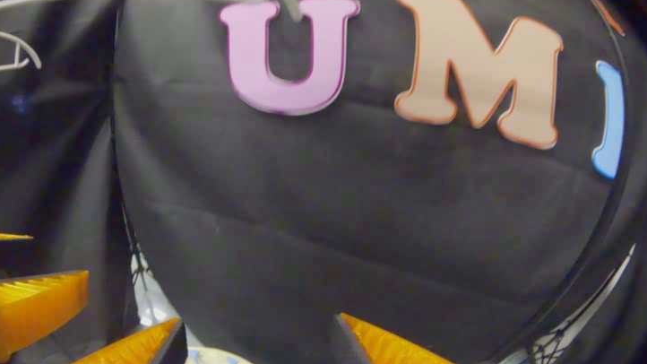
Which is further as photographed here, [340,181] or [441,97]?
[340,181]

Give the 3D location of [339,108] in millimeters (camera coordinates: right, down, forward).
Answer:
(34, -158, 530)

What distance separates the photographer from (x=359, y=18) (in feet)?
1.502

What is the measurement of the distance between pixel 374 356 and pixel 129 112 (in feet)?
2.609

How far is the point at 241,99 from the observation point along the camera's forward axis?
56.5cm

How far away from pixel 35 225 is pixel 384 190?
2.704ft

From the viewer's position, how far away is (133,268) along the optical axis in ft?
2.491

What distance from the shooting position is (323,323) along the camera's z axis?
64.5 cm

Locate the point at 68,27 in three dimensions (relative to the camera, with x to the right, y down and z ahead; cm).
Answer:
(-58.5, -48.0, 39.7)

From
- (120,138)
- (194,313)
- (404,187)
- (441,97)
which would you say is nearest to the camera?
(441,97)

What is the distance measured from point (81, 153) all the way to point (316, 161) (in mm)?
607

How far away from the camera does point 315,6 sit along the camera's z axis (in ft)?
1.531

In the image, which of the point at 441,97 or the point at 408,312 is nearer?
the point at 441,97

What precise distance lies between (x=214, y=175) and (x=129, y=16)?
0.583m

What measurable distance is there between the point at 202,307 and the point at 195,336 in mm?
197

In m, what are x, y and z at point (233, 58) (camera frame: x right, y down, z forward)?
(-0.177, -0.308, 0.547)

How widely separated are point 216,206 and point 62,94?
52.9 cm

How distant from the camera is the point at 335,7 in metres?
0.459

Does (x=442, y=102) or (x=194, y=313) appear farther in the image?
(x=194, y=313)

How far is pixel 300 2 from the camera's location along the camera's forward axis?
0.470 metres

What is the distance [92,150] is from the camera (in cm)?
58.1

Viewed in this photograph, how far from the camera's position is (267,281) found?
640 mm

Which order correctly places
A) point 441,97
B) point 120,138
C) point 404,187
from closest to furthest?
point 441,97 < point 404,187 < point 120,138
